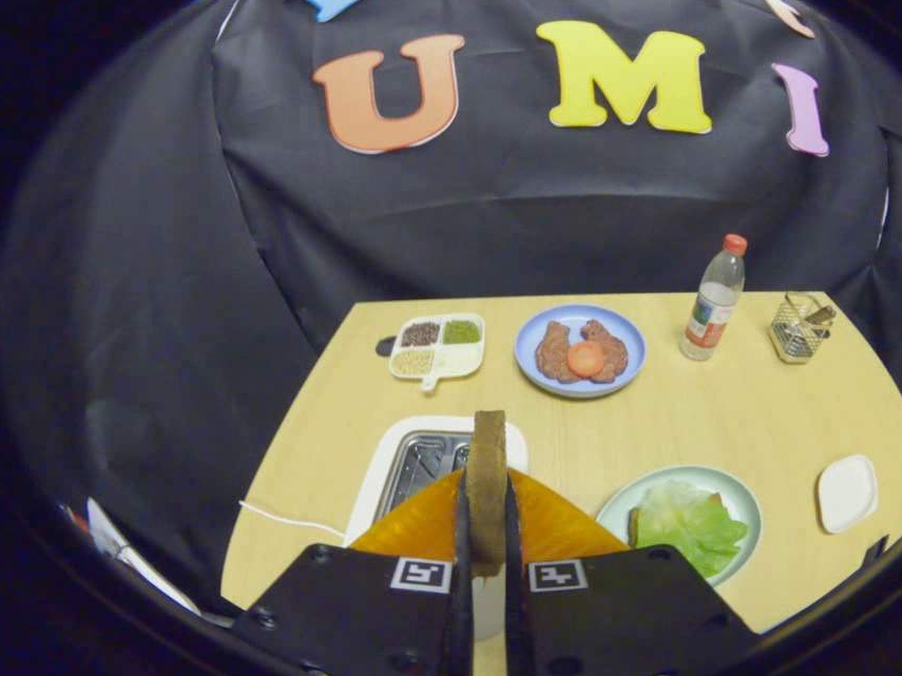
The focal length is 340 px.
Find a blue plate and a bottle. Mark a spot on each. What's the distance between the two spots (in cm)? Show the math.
Blue plate: pixel (572, 315), depth ≈ 60.1 cm
Bottle: pixel (722, 282), depth ≈ 39.3 cm
Gap across the image ≈ 18.5 cm
Depth gap = 60.1 − 39.3 = 20.8 cm
Total distance = √(gap across the image² + depth gap²) = √(18.5² + 20.8²) = 27.8 cm
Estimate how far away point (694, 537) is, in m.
0.23
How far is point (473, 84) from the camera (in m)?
0.50
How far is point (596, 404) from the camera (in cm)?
45.0
